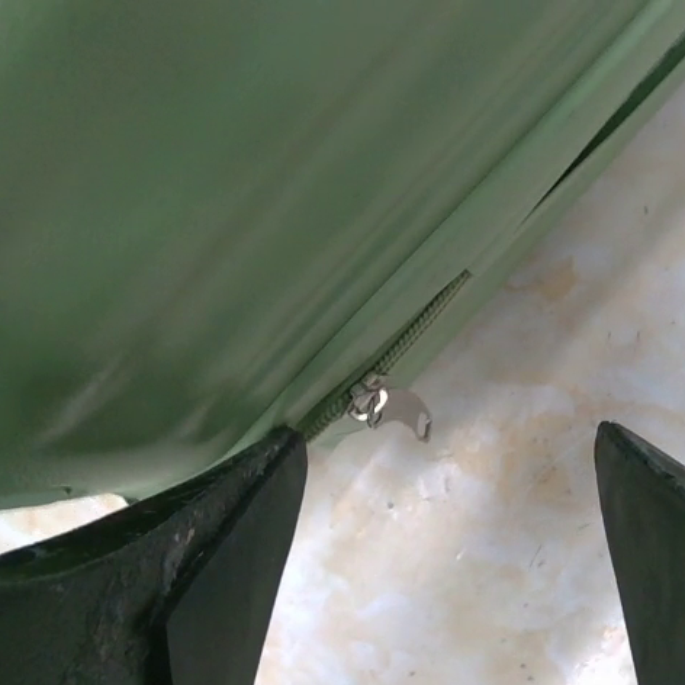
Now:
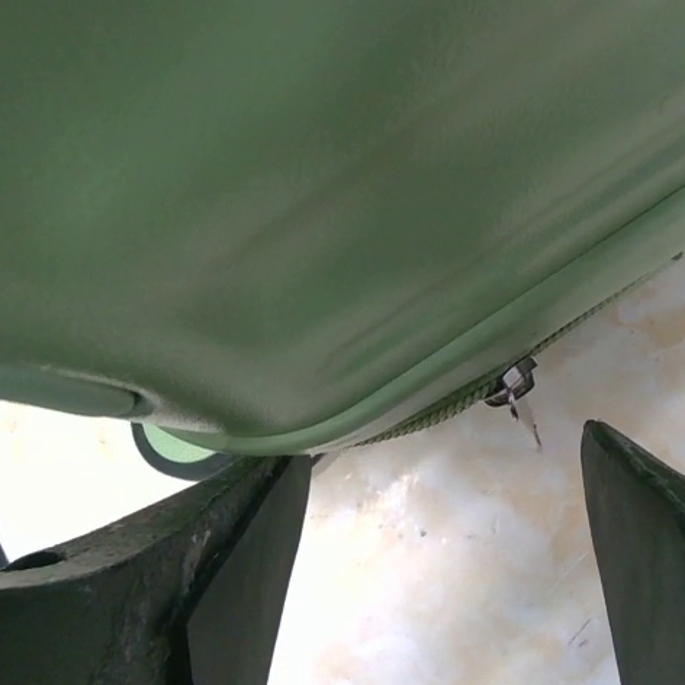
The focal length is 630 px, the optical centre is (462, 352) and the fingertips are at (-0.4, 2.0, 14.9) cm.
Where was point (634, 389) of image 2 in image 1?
[539, 343]
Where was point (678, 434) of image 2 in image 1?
[583, 373]
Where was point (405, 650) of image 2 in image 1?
[399, 605]
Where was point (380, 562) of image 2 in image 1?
[361, 537]
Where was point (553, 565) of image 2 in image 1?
[503, 507]
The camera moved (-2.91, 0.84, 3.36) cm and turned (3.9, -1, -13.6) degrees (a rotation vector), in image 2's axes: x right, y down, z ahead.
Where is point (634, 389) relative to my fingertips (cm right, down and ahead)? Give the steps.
In image 1: (539, 343)
Lens distortion: small
With the camera's turn undone = (539, 343) rotated by (-3.9, 1, 13.6) degrees = (545, 405)
Shift in x = 545 − 634 = -89 px
Pixels from centre = 545 − 462 = 83 px
Depth = (focal length × move right − pixels from centre × move ahead) / shift = (630 × (-2.91) − 83 × 3.36) / (-89) = (-1833.3 − 278.88) / (-89) = -2112.18 / (-89) = 23.7 cm
Right of the camera = (x − centre x) × depth / focal length = (634 − 462) × 23.7 / 630 = 6.5 cm
Down from the camera = (y − centre y) × depth / focal length = (389 − 352) × 23.7 / 630 = 1.4 cm
From the fingertips = (right, down, depth) − fingertips = (6.5, 1.4, 23.7) − (-0.4, 2.0, 14.9) = (6.9, -0.6, 8.8) cm
If I closed now, would that point be between the fingertips? no
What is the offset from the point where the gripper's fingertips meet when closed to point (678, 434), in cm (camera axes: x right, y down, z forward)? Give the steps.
In image 1: (583, 373)
Lens distortion: small
With the camera's turn undone = (583, 373) rotated by (-3.9, 1, 13.6) degrees = (582, 445)
Shift in x = 582 − 678 = -96 px
Pixels from centre = 582 − 462 = 120 px
Depth = (focal length × move right − pixels from centre × move ahead) / shift = (630 × (-2.91) − 120 × 3.36) / (-96) = (-1833.3 − 403.2) / (-96) = -2236.5 / (-96) = 23.3 cm
Right of the camera = (x − centre x) × depth / focal length = (678 − 462) × 23.3 / 630 = 8.0 cm
Down from the camera = (y − centre y) × depth / focal length = (434 − 352) × 23.3 / 630 = 3.0 cm
From the fingertips = (right, down, depth) − fingertips = (8.0, 3.0, 23.3) − (-0.4, 2.0, 14.9) = (8.4, 1.0, 8.4) cm
If I closed now, would that point be between the fingertips? no
